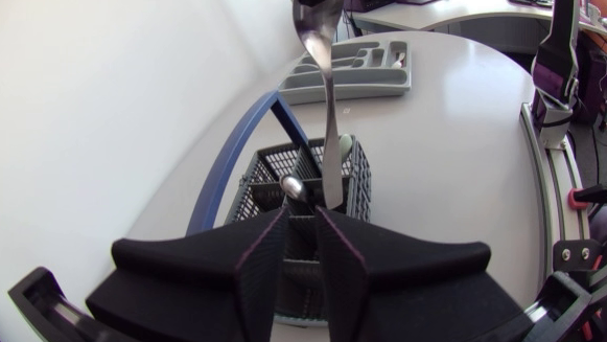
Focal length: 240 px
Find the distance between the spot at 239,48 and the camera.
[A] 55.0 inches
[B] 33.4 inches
B
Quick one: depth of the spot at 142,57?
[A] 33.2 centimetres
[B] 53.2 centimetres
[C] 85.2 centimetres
B
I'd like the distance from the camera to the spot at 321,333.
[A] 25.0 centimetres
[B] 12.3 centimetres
A
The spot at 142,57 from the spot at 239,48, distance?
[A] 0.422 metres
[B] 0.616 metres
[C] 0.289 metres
A
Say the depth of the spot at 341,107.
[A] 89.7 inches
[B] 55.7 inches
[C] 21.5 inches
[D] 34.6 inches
C
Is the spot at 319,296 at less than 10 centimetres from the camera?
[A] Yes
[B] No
B
